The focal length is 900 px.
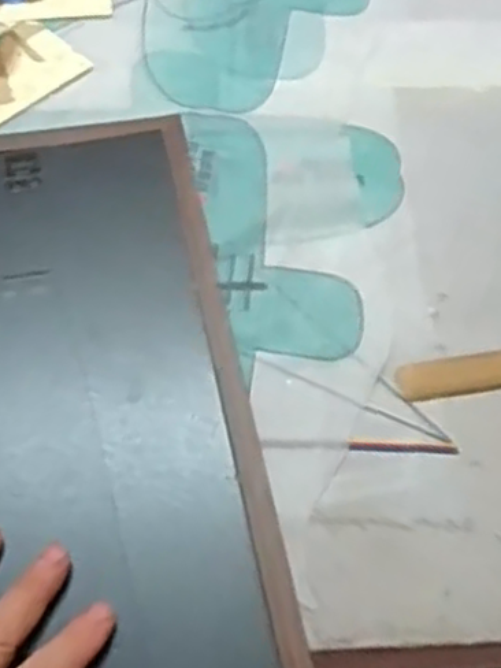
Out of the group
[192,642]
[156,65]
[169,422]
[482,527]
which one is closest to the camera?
[192,642]

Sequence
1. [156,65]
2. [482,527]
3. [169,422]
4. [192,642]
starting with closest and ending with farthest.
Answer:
1. [192,642]
2. [169,422]
3. [482,527]
4. [156,65]

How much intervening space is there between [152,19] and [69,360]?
31.2 centimetres

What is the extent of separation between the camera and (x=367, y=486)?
18.80 inches

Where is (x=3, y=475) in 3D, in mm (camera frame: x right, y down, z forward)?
(-112, 63, 407)

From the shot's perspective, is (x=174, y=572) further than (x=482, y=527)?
No

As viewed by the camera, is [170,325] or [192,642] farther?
[170,325]

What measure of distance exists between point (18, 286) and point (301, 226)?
0.603 ft

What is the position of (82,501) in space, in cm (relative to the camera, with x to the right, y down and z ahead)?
(-7.6, 7.4, 40.9)

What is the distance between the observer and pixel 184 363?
0.44 m

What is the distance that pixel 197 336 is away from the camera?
1.487ft

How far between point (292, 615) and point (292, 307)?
0.596 ft

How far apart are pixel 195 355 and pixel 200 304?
2.9 centimetres

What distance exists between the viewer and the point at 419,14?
675 millimetres

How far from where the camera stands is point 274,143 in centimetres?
58.4

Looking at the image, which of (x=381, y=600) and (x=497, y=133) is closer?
(x=381, y=600)

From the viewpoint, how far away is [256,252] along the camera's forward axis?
0.54m

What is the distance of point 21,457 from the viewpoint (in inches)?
16.19

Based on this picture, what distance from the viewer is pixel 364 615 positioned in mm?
445

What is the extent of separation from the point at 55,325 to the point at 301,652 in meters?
0.19

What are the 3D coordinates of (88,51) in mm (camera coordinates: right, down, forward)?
(-115, -202, 615)

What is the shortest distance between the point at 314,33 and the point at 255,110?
9.6 cm

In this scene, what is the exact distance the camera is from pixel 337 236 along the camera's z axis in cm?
55.2
